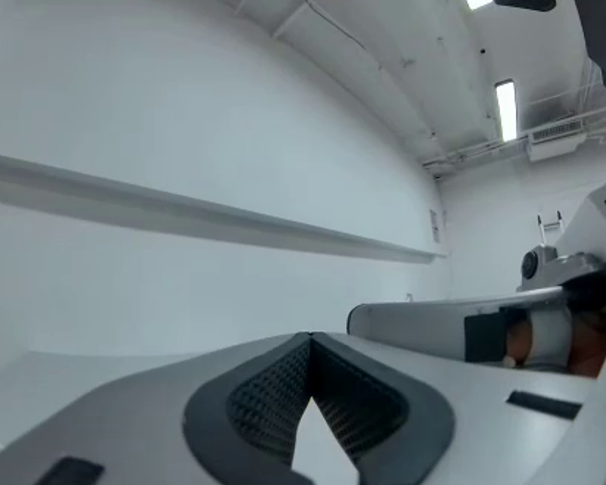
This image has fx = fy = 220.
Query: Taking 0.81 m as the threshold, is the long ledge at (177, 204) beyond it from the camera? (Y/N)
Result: Y.
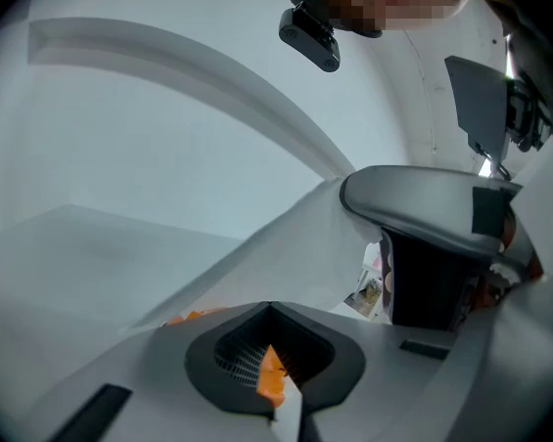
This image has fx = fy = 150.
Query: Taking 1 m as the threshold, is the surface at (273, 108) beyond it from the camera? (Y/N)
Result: N.
